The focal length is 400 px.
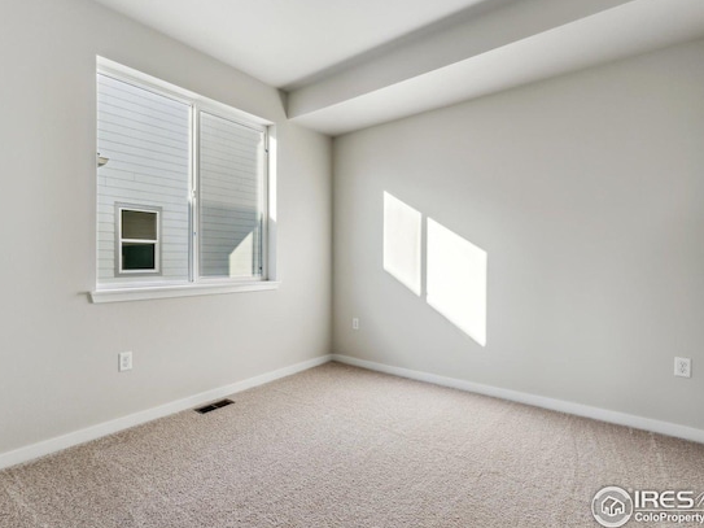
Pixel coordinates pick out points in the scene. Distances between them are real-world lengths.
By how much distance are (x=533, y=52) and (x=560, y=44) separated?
15 cm

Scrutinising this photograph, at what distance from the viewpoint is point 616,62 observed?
257cm

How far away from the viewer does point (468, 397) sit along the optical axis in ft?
10.1

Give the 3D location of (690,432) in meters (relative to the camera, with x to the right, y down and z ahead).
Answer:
(1.96, 0.98, 2.39)

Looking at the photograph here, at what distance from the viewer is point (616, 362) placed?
2622 mm

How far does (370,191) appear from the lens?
3.82 meters

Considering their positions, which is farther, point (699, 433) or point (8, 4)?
point (699, 433)

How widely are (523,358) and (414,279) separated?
3.50ft

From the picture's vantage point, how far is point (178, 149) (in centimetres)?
285

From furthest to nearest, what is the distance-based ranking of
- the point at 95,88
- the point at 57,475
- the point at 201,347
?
the point at 201,347 → the point at 95,88 → the point at 57,475

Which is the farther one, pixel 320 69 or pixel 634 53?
pixel 320 69

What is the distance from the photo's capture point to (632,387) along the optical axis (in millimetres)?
2571

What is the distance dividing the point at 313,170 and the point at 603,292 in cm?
260

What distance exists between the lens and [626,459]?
85.0 inches

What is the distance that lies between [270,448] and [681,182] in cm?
284

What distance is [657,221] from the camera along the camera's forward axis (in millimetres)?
2474

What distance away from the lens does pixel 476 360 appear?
320 centimetres

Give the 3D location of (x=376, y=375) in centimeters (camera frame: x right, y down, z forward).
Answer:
(22, 102, 365)

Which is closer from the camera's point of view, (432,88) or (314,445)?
(314,445)

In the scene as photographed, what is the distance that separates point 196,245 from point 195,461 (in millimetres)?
1521

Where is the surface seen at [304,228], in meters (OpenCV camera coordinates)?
(-0.46, -0.34, 3.77)

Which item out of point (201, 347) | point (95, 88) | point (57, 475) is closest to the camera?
point (57, 475)

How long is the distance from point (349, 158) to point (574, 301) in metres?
2.35
